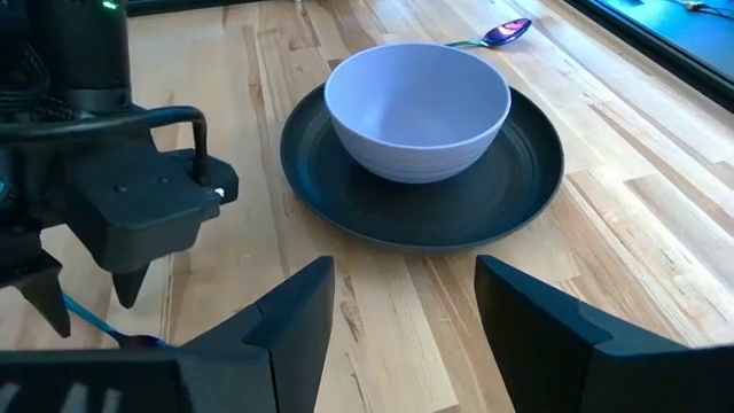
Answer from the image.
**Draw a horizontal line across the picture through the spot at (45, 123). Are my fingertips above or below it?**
below

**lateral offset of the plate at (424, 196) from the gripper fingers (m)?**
0.034 right

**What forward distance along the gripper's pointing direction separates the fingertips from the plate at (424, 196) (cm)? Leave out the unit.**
22.0

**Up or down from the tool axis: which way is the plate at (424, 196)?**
down

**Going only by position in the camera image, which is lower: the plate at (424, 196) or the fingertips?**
the fingertips

